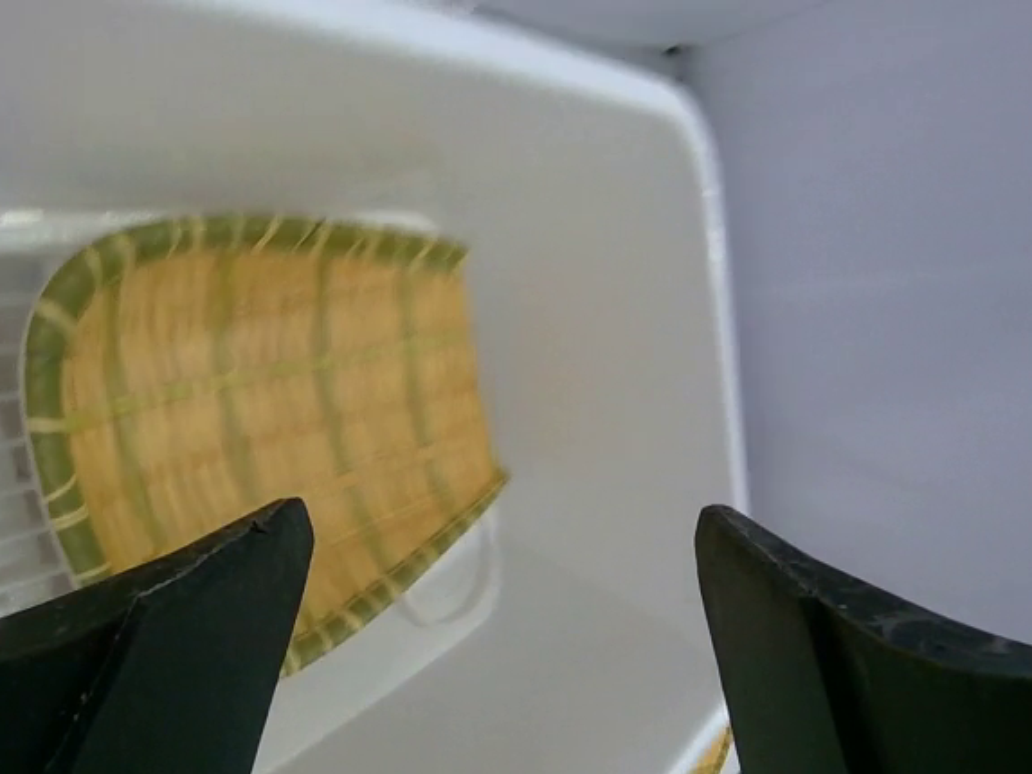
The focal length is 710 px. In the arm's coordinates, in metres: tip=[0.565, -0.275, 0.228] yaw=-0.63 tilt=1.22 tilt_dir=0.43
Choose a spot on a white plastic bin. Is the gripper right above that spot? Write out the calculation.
White plastic bin: pixel (593, 360)
Going straight down, the gripper lands at: (161, 506)
Error right in the image ≈ 0.176 m
Error up in the image ≈ 0.069 m
Image right, in the arm's axes = (cos(yaw), sin(yaw)) = (cos(-0.63), sin(-0.63)) = (0.808, -0.589)
Image up, in the arm's axes = (-sin(yaw), cos(yaw)) = (0.589, 0.808)
Move = error right × image right + error up × image up = 0.176 × (0.808, -0.589) + 0.069 × (0.589, 0.808) = (0.183, -0.048) m
Target = tip + move = (0.565, -0.275) + (0.183, -0.048) = (0.748, -0.323) m
Length of the move = √(0.183² + (-0.048)²) = 0.189 m
Lined up (within 0.02 m)? 0.189 ≥ 0.02, so no
